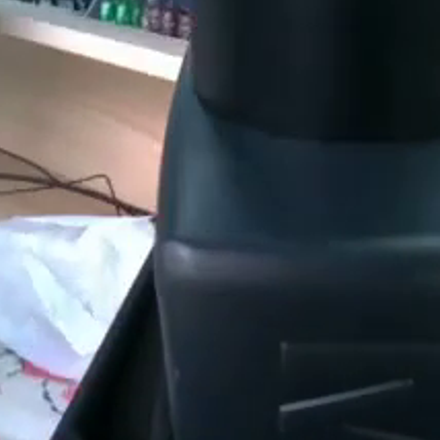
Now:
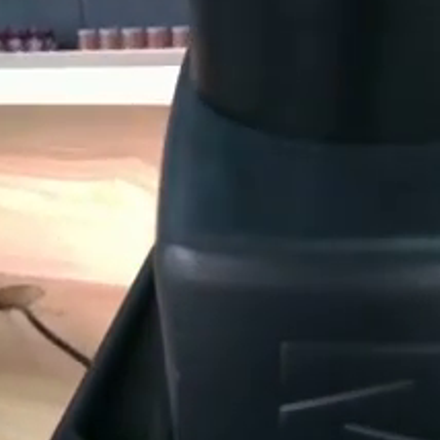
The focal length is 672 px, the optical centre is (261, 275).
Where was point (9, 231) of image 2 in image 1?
hidden
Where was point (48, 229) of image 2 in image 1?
hidden
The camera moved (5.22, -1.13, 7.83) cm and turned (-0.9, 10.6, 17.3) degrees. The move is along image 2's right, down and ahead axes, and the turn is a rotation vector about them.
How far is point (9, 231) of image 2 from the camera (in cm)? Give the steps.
Match in image 1: hidden, so can't triangulate
Depth by eye ≈ 53.0 cm
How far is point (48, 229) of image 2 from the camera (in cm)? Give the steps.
Match in image 1: hidden, so can't triangulate
Depth by eye ≈ 51.8 cm
